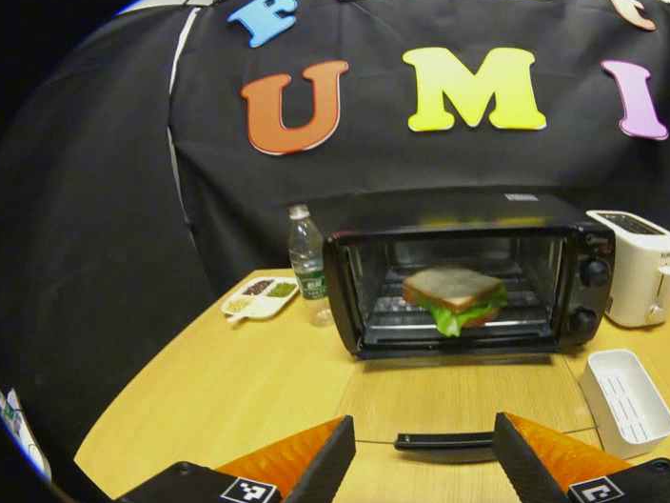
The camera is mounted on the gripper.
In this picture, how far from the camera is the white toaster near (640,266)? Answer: 24.4 cm.
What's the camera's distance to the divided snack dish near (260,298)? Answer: 59.7 cm.
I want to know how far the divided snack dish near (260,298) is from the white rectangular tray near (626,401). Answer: 62.6 cm.
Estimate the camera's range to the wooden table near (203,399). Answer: 36.6 cm.
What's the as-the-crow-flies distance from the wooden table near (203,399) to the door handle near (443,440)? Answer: 33.8 cm.
